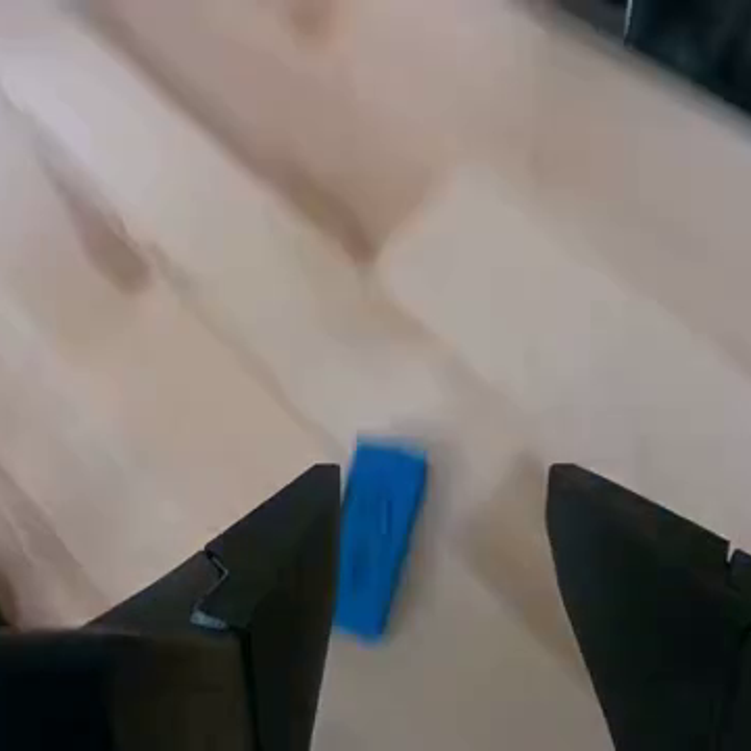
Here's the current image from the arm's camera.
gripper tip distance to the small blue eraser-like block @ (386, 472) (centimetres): 7
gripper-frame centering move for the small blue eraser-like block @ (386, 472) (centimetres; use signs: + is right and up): [-1, -3]
